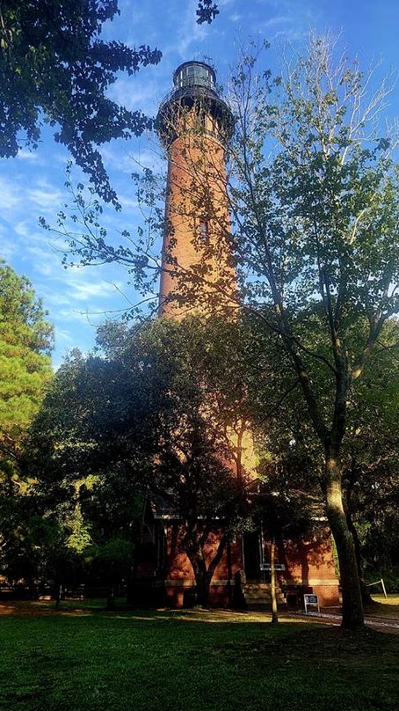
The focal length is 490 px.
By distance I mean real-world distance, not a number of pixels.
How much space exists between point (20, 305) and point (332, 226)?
2489 cm

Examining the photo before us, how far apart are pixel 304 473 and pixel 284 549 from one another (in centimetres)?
609

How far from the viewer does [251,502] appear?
20463 mm

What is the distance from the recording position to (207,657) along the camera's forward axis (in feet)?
28.3

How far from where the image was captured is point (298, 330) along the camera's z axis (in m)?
13.6

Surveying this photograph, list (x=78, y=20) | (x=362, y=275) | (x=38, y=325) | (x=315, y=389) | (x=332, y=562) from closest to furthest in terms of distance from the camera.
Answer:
(x=78, y=20) < (x=362, y=275) < (x=315, y=389) < (x=332, y=562) < (x=38, y=325)

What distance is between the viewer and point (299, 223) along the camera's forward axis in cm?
1202

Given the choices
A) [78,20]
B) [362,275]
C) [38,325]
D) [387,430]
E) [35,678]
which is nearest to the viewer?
[78,20]

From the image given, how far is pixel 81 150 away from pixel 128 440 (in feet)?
40.8

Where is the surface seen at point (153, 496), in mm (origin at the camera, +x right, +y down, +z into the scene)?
(-2185, 6686, 23057)

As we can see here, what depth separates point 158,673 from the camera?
7.44 metres

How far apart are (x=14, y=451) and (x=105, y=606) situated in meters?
9.27

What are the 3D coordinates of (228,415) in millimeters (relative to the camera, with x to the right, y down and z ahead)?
(1052, 2215, 17881)

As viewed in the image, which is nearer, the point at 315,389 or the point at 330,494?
the point at 330,494

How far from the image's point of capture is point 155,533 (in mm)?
26790

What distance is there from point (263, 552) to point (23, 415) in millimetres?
13633

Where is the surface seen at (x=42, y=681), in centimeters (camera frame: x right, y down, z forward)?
(-227, 471, 705)

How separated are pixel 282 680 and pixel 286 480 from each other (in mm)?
14250

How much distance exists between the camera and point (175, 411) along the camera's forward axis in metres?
18.1

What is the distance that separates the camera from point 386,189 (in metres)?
12.0

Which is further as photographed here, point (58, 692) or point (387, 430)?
point (387, 430)

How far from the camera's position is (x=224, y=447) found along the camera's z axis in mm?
20114

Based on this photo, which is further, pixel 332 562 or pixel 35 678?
pixel 332 562
